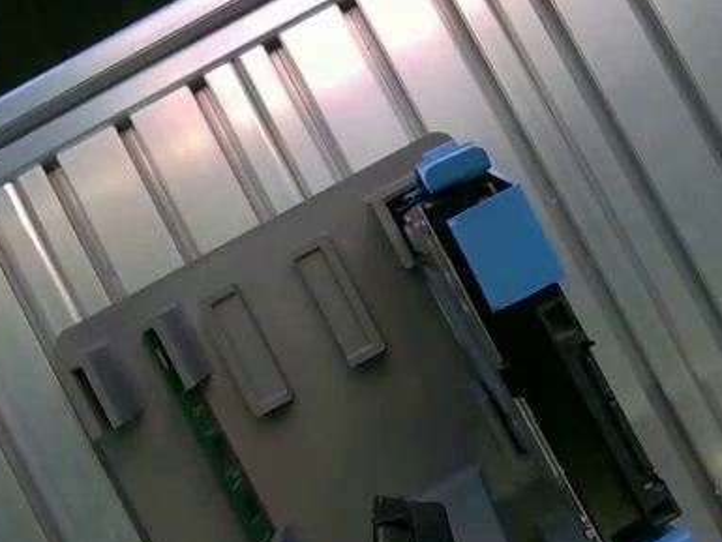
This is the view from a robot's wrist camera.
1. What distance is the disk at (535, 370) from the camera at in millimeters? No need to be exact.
roughly 190 mm
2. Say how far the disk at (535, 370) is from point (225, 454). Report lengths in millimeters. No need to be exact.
roughly 184 mm
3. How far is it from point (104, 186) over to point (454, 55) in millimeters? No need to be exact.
roughly 174 mm
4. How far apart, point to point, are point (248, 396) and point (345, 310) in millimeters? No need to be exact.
roughly 57 mm
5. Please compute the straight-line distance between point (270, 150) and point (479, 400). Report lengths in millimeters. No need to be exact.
roughly 147 mm
